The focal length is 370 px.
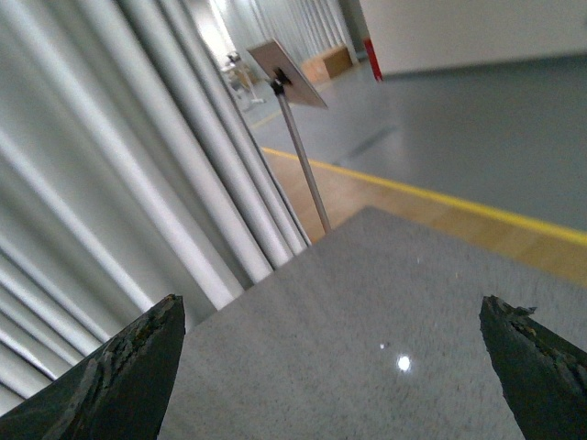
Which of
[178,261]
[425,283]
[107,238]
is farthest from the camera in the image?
[178,261]

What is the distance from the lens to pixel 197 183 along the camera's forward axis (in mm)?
527

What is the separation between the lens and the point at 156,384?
84mm

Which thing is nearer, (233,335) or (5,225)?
(5,225)

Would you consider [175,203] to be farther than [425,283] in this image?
Yes

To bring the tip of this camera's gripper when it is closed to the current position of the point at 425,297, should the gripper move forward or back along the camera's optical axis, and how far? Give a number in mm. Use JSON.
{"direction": "forward", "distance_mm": 341}

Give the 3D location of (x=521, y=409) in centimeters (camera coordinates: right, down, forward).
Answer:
(5.2, 4.3, 8.3)

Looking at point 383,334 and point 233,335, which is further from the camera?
point 233,335

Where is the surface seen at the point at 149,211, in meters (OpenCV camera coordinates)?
(-0.205, -0.018, 0.516)

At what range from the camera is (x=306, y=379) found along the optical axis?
1.365 feet

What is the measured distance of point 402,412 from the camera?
340 millimetres

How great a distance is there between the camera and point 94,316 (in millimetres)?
504

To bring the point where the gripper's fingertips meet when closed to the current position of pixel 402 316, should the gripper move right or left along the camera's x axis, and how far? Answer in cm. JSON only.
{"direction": "right", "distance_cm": 12.1}

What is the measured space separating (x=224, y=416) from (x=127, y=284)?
232mm

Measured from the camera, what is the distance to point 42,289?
46.6cm

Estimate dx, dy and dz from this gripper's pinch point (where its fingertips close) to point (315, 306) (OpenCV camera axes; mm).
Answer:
(22, 94, 415)

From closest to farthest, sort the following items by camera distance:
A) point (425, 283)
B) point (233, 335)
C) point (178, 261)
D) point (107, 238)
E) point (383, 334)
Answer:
point (383, 334) → point (425, 283) → point (107, 238) → point (233, 335) → point (178, 261)

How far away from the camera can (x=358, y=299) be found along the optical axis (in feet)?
1.61

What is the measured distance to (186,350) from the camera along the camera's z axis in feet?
1.79

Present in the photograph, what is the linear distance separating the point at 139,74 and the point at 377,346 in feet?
1.47

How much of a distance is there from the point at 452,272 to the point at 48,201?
51.6 cm

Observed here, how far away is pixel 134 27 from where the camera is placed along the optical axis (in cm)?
46.3

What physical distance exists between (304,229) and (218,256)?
15.2cm

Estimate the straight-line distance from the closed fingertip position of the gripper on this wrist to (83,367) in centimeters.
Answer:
5.8

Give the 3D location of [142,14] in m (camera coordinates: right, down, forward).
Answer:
(-0.189, -0.263, 0.453)

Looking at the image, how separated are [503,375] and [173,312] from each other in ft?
0.28

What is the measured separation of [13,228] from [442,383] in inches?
20.32
